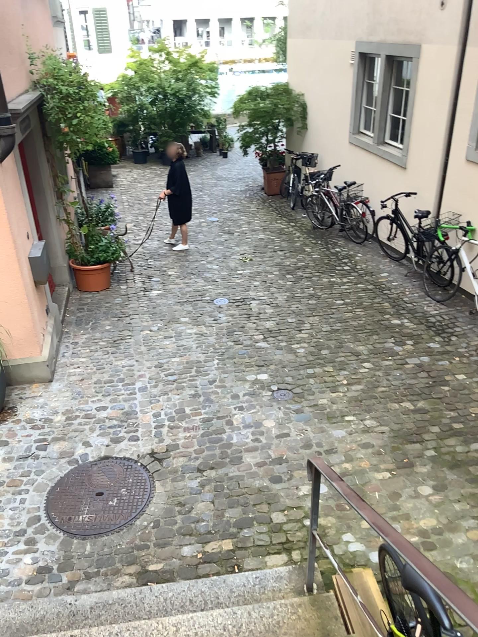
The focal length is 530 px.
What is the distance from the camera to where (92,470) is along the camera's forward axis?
3820 millimetres

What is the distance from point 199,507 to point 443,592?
2.43 m

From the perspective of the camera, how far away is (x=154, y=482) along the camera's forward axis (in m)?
3.69

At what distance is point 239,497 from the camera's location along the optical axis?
11.6ft

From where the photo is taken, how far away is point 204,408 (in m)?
4.44

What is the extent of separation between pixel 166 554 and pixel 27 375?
2339mm

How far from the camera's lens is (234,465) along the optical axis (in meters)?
3.81

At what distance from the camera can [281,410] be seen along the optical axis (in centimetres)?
438

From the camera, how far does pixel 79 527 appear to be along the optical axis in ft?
11.0

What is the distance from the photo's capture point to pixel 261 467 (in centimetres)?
378

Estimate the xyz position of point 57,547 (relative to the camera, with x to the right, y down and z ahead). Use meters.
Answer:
(-1.10, 1.43, 3.21)

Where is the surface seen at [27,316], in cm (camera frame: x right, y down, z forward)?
(-182, 4, 458)

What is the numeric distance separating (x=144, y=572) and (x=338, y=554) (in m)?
1.15

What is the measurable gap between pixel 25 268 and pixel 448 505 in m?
3.70

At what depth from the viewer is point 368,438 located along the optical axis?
13.2ft

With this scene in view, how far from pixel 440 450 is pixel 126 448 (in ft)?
7.61

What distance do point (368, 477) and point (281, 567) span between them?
97 cm

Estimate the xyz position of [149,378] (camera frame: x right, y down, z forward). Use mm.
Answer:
(-816, 615, 4879)
